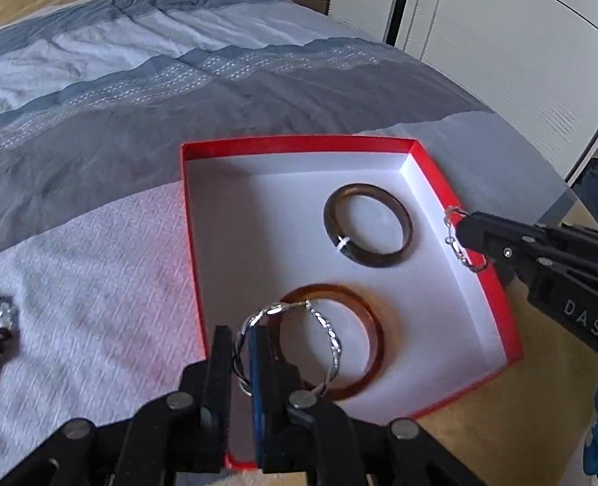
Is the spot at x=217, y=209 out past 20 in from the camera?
no
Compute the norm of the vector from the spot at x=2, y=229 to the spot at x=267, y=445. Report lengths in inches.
about 10.6 in
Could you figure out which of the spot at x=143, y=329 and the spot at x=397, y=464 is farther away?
the spot at x=143, y=329
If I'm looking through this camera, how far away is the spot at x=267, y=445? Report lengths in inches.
about 2.7 in
